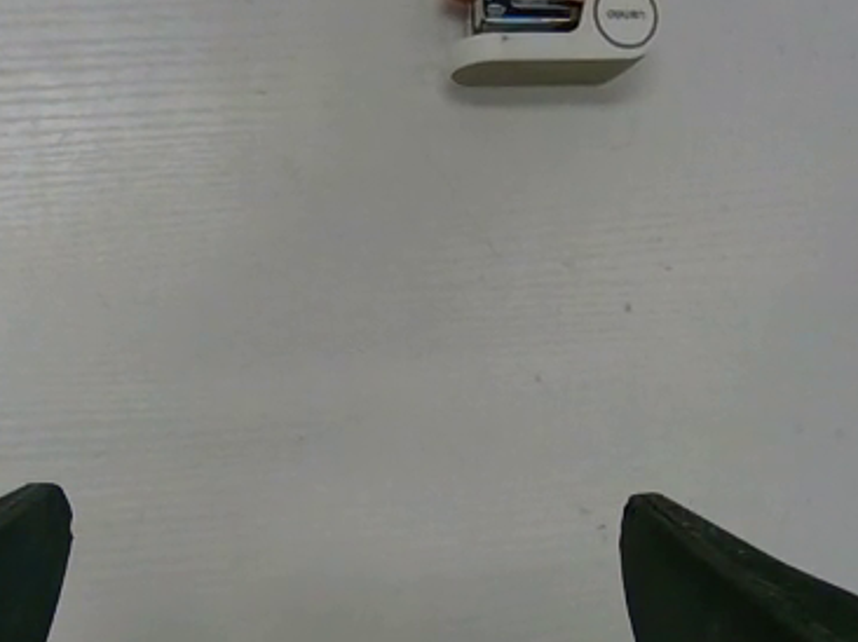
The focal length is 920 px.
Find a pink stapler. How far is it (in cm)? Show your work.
Pixel: (556, 12)
Endpoints: (467, 8), (657, 8)
Size in the image = 657 - 467 = 190 px
Physical size ≈ 5.8 cm
Distance = focal length * physical size / size in the image = 920 * 5.8 / 190 = 28.1 cm
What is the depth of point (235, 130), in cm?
27.7
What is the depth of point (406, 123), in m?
0.288
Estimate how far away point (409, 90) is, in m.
0.288
